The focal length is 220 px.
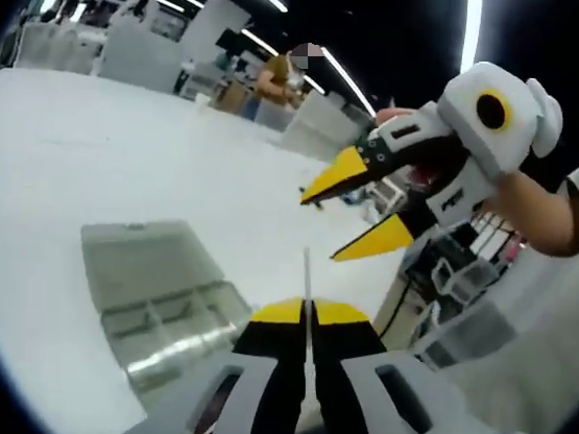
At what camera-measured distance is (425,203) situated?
121 mm

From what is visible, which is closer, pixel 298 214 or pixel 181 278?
pixel 181 278

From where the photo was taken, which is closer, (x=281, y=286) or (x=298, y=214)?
(x=281, y=286)

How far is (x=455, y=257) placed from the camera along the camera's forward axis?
217.8 centimetres

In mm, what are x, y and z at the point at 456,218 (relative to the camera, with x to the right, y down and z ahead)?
(108, 3, 115)

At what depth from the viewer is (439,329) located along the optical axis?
2.812ft

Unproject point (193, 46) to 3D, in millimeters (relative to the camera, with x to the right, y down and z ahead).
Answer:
(-1869, -3103, 2926)

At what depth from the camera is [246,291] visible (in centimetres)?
31.4

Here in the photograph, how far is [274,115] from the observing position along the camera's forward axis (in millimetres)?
1472

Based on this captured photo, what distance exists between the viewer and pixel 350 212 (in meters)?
0.938

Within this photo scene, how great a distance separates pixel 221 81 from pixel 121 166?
114.52 inches

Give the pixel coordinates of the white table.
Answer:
(76, 160)

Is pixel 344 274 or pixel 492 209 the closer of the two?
pixel 492 209

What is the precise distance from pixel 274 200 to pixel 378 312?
392 millimetres

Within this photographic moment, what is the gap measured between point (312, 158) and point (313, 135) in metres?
0.202

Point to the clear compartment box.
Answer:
(160,300)

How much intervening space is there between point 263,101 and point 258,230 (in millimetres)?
1221

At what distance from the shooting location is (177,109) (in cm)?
75.9

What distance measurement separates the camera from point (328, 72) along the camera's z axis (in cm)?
411.5
